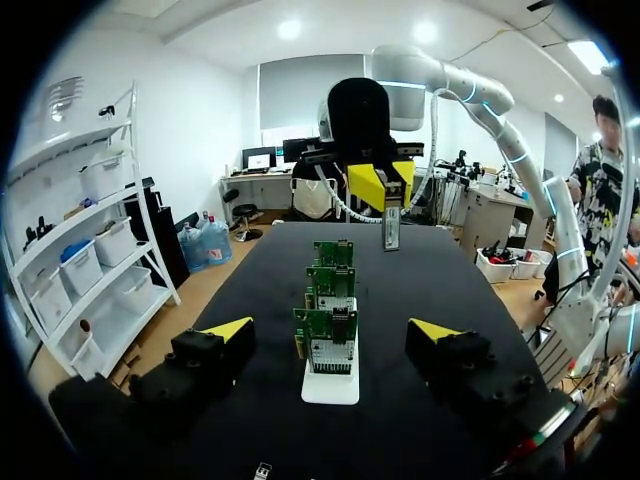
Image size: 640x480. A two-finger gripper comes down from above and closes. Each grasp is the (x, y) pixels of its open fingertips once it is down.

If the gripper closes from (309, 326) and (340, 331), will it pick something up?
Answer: No

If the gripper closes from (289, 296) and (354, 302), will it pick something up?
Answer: No

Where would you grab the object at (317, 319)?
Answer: [[286, 324], [366, 331]]

